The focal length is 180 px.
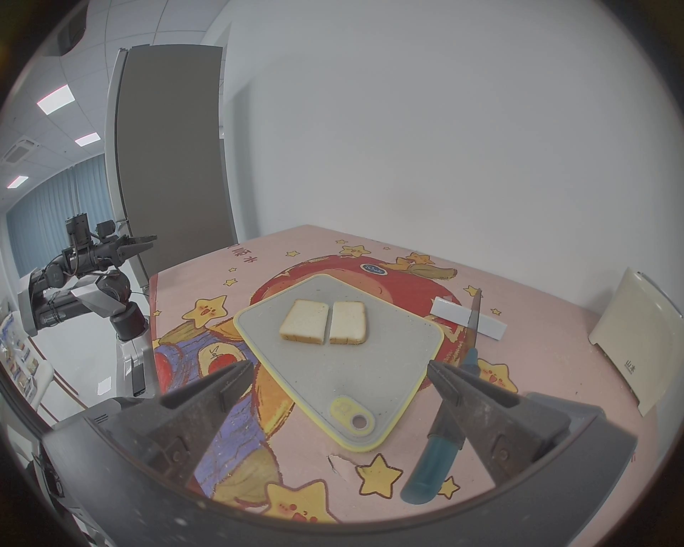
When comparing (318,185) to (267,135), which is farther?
(267,135)

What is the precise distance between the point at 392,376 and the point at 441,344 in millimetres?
85

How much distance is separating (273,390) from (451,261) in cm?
48.5

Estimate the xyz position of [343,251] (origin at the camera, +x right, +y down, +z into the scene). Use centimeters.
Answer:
(0.6, -5.8, 49.8)

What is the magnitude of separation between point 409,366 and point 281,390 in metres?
0.142

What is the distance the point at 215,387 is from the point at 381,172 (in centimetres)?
56.8

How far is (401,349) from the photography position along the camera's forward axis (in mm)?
212

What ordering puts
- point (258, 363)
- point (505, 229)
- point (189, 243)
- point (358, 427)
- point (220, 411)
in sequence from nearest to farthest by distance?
1. point (220, 411)
2. point (358, 427)
3. point (258, 363)
4. point (505, 229)
5. point (189, 243)

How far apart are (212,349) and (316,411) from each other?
16.1cm

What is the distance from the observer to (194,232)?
0.713 meters

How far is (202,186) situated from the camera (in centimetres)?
66.6

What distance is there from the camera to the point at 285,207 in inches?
32.11

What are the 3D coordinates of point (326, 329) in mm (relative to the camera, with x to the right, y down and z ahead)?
(-19, 76, 242)

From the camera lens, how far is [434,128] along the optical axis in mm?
351

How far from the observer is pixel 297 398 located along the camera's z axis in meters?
0.160

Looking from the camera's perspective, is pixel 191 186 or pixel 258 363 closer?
pixel 258 363

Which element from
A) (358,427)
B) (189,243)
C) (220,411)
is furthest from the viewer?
(189,243)

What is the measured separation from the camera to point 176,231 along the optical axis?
0.654 m

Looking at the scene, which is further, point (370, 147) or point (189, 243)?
point (189, 243)

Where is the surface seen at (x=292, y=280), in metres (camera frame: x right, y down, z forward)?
(-0.097, 0.015, 0.364)

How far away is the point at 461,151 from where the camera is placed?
0.336 m

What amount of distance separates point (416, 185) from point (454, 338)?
1.281 ft

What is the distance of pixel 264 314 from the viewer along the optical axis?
0.267m
